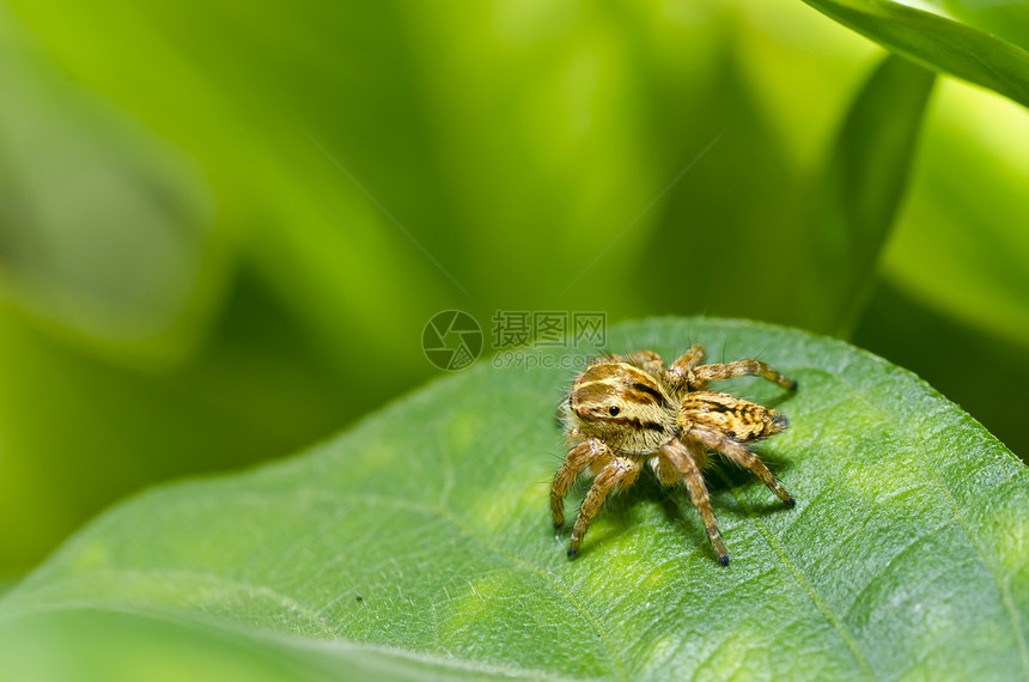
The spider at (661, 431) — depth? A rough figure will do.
Approx. 5cm.
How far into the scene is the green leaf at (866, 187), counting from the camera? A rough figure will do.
Approx. 6cm.
